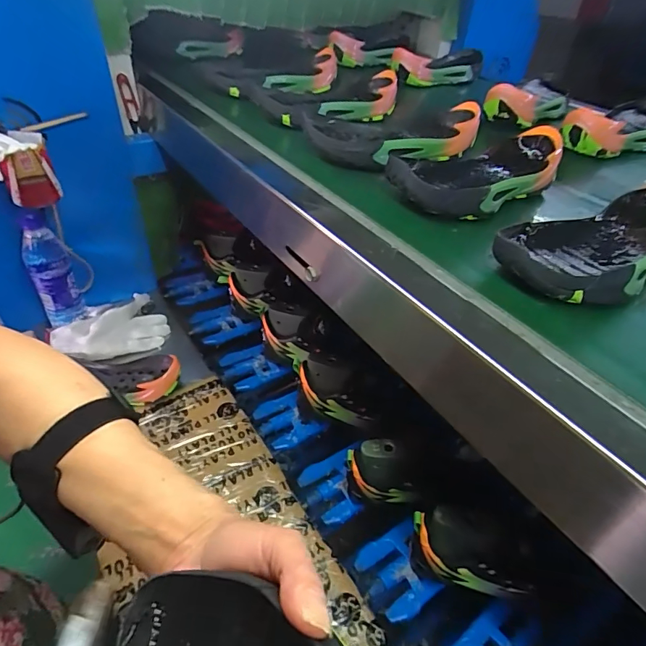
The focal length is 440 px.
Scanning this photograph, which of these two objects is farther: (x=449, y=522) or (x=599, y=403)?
(x=449, y=522)

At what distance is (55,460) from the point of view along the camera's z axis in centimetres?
27.6

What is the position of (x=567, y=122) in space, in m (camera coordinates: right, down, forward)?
(0.332, -0.273, 0.594)

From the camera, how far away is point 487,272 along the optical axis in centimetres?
37.3

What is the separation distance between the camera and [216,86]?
0.688 metres

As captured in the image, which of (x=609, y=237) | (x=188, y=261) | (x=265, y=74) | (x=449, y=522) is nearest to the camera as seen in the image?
(x=609, y=237)

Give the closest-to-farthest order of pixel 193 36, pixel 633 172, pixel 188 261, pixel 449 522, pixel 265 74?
pixel 449 522 < pixel 633 172 < pixel 265 74 < pixel 193 36 < pixel 188 261

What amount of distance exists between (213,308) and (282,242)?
0.481m

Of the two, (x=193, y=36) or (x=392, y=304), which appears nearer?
(x=392, y=304)

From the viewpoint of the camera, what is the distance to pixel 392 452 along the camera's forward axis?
22.32 inches

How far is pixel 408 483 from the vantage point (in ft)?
1.900

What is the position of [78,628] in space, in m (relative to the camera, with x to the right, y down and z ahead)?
(-0.097, 0.121, 0.174)

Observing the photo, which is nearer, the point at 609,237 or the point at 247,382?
the point at 609,237

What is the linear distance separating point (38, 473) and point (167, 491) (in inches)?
3.33

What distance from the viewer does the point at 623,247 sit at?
1.278 ft

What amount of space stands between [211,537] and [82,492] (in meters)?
0.090

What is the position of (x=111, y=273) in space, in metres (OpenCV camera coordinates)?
(-0.410, -0.096, 0.849)

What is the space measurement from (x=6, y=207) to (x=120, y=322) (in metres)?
0.246

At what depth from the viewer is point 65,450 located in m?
0.278

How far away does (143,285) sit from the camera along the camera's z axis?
2.952ft

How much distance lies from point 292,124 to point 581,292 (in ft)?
1.414

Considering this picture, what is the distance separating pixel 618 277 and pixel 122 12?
0.771 metres

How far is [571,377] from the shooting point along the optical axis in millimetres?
280
